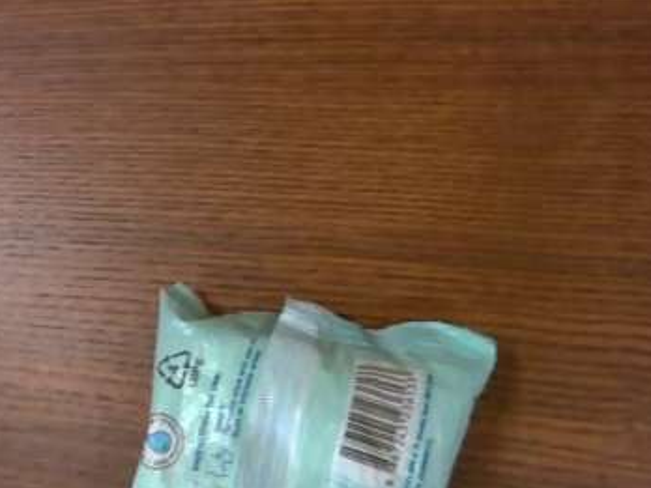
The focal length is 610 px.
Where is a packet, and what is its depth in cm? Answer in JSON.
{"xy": [305, 430], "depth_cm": 13.3}
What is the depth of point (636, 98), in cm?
15.6
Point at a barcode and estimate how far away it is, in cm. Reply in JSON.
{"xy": [380, 402], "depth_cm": 13.2}
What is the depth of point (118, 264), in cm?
17.9
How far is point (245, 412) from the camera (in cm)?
13.6
